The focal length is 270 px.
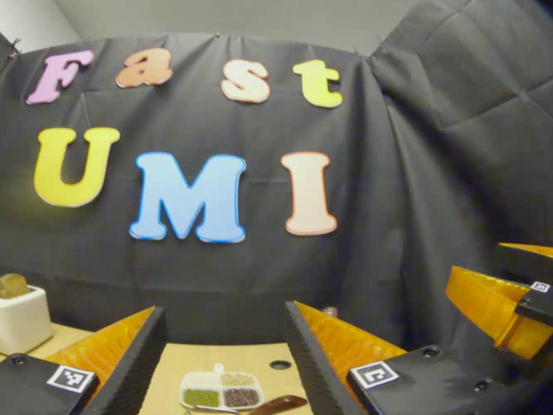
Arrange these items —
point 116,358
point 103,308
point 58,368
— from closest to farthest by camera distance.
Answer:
point 58,368 → point 116,358 → point 103,308

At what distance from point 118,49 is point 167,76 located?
0.407 m

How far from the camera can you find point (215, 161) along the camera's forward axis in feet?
2.546

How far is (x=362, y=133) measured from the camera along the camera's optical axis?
846mm

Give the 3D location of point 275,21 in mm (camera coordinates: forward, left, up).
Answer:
(1861, -102, 1888)

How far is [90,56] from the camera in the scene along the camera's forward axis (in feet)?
2.676

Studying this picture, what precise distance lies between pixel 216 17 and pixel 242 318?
2.657 meters

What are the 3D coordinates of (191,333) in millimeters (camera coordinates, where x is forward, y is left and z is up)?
(662, 223, -420)

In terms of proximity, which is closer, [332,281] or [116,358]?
[116,358]

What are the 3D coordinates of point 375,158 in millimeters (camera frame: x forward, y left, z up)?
(796, -321, 167)

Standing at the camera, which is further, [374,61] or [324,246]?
[374,61]

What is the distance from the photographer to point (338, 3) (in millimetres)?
1541

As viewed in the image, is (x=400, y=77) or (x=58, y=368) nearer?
(x=58, y=368)

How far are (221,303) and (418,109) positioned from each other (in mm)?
958

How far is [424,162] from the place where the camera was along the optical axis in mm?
763

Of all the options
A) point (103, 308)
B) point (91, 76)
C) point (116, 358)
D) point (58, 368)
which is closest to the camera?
point (58, 368)

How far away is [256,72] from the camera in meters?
0.872

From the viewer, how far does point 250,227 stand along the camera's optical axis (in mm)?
748

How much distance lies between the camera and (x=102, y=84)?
81.4 cm

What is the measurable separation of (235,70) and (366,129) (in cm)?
54.3

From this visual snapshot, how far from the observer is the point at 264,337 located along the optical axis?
68.3 cm

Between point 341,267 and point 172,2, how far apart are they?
2.709 m

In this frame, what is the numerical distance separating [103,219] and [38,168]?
1.272ft
